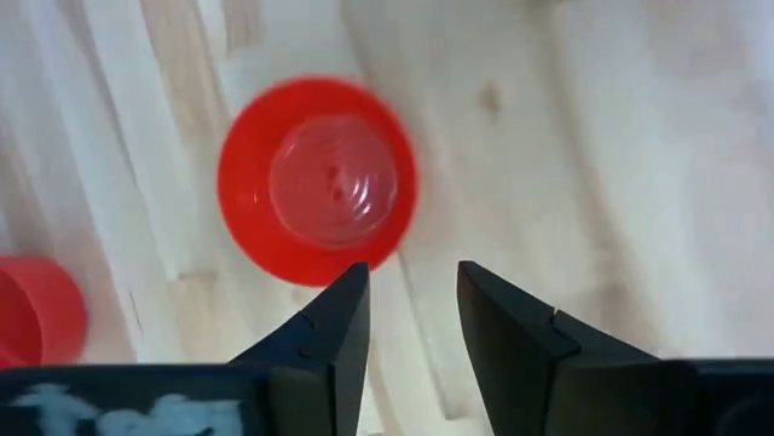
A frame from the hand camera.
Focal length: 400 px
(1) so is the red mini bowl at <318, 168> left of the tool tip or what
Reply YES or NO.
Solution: YES
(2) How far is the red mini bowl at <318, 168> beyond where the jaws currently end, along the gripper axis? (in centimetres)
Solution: The along-axis distance from the fingertips to the red mini bowl at <318, 168> works out to 16.5 cm.
